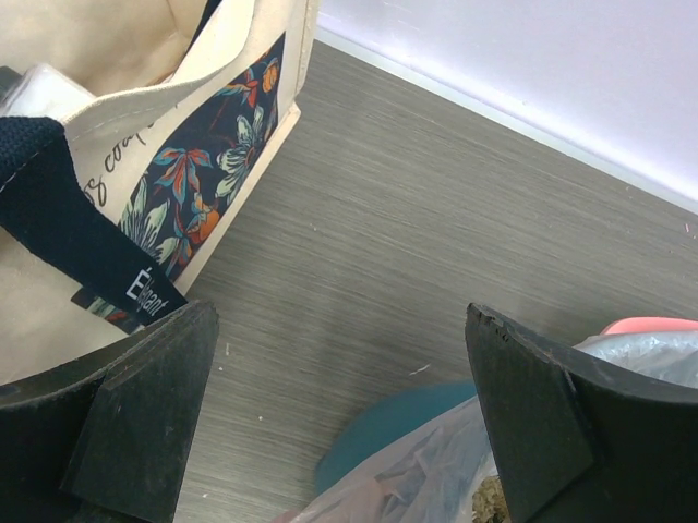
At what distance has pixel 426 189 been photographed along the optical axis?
1.588ft

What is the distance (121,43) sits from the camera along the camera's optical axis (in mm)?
361

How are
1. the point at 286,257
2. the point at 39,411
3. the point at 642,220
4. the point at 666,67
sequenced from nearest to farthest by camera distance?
the point at 39,411 < the point at 286,257 < the point at 666,67 < the point at 642,220

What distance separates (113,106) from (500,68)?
475 millimetres

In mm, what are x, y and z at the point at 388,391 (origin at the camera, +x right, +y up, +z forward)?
(37, -122, 408)

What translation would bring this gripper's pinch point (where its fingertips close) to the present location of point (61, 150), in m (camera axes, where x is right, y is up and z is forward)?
(-0.101, 0.059, 0.003)

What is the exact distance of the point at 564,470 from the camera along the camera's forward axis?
3.32 inches

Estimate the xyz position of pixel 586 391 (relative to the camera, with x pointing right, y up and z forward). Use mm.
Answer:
(43, -23, 77)

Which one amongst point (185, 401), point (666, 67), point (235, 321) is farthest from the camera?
point (666, 67)

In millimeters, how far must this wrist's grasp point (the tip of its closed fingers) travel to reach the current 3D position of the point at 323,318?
265

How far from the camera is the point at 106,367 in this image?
87 mm

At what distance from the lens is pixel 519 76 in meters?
0.515

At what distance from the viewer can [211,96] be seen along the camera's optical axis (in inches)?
10.70

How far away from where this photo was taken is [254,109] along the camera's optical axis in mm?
318

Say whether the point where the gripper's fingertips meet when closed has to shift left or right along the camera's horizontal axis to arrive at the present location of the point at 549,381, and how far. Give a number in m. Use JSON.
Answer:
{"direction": "right", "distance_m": 0.046}

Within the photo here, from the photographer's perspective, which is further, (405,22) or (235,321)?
(405,22)

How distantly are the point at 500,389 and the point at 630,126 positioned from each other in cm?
56.0

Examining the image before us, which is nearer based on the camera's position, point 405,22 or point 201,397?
point 201,397

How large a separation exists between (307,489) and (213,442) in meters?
0.090

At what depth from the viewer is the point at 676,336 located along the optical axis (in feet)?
0.536

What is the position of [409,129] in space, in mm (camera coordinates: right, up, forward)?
(70, 158, 502)

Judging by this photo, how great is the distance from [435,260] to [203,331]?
13.96 inches

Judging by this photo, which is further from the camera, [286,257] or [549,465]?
[286,257]

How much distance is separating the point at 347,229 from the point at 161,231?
8.12 inches

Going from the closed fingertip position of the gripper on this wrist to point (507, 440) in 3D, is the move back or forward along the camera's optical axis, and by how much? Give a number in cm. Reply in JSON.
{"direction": "back", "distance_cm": 3.6}

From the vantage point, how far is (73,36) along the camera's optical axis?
1.047ft

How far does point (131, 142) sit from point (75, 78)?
0.171m
